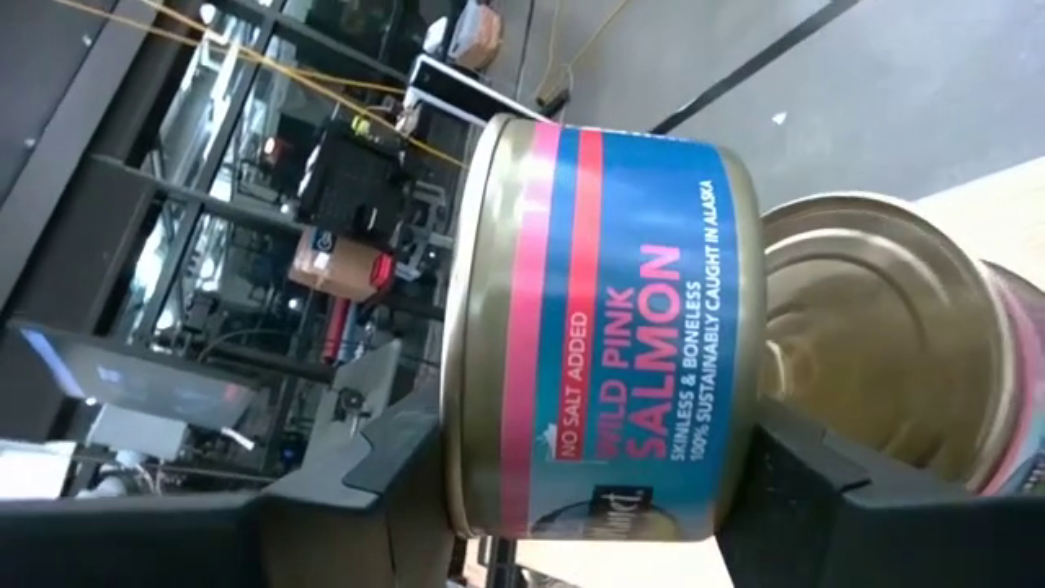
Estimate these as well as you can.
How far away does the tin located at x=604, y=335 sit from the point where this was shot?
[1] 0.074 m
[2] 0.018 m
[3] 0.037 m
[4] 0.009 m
1
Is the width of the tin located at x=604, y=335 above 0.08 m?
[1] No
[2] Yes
1
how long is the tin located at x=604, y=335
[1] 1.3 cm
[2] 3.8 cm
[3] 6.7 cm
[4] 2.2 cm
3
